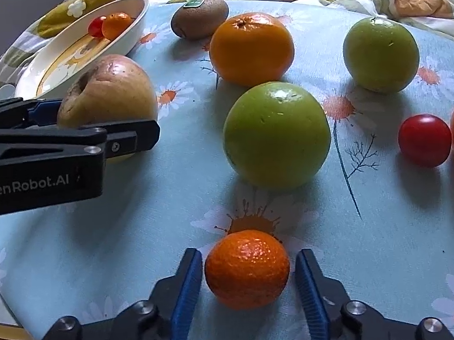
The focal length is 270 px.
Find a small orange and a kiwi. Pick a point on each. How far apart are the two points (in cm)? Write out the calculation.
Small orange: at (247, 268), depth ≈ 10.1 cm
Kiwi: at (196, 20), depth ≈ 20.8 cm
Difference in the image plane ≈ 19.2 cm
Depth difference = 20.8 − 10.1 = 10.7 cm
Straight-line distance = √(difference in the image plane² + depth difference²) = √(19.2² + 10.7²) = 22.0 cm
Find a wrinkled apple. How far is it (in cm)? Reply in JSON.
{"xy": [116, 89], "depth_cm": 12.9}
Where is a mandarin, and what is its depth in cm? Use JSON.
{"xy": [251, 48], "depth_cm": 15.0}
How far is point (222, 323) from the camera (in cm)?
11.9
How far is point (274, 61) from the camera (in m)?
0.158
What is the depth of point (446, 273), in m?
0.108
